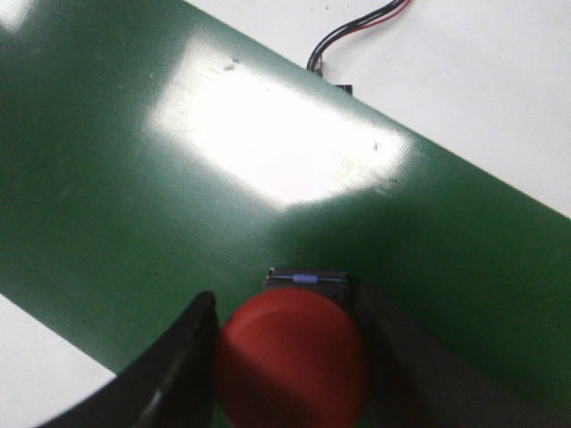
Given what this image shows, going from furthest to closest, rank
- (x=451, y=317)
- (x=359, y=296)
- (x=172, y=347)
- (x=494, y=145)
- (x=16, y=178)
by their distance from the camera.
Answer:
(x=494, y=145) > (x=16, y=178) > (x=451, y=317) > (x=359, y=296) > (x=172, y=347)

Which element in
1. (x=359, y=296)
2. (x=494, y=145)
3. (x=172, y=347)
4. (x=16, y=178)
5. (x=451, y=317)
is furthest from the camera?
(x=494, y=145)

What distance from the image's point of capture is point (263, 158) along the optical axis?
0.17 metres

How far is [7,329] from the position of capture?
25.9 cm

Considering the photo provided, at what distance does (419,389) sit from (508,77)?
0.21 metres

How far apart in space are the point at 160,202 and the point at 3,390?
18.0 centimetres

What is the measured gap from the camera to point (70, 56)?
0.597ft

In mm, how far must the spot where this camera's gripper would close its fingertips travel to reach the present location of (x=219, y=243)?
64

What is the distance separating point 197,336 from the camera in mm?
90

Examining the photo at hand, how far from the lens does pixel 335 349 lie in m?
0.10

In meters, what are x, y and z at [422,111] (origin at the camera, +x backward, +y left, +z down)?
(-0.232, -0.071, -0.049)

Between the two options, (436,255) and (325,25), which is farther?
(325,25)

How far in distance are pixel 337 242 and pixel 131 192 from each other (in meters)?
0.09

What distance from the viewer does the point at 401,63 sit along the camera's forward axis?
9.24 inches

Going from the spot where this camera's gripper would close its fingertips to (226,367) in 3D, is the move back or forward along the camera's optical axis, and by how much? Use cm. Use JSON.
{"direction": "back", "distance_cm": 2.1}

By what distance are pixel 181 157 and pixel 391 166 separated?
0.270 ft

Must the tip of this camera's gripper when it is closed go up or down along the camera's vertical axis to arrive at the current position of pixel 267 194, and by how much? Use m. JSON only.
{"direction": "up", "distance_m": 0.036}

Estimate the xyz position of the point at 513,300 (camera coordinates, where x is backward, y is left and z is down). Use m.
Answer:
(-0.159, -0.081, 0.034)

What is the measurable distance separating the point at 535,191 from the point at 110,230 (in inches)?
8.05

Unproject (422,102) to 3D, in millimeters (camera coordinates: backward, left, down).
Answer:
(-232, -71, -54)

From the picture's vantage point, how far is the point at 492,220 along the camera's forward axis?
0.16m

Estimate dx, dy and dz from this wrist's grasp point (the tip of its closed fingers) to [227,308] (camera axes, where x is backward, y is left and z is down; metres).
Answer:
(-0.054, 0.025, 0.009)

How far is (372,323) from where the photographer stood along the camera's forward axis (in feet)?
0.32

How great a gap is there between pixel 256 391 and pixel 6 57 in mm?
177

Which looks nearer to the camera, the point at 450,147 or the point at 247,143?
the point at 247,143

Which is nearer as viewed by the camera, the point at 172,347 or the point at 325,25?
the point at 172,347

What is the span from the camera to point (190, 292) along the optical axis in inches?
6.82
